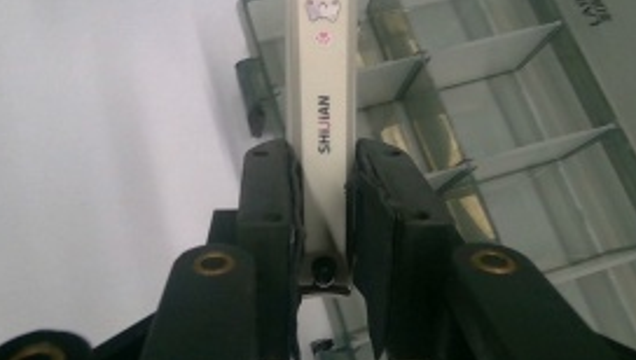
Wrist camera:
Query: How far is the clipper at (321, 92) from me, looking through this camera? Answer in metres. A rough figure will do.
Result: Around 0.09 metres
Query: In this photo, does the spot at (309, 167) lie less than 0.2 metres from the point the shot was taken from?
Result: Yes
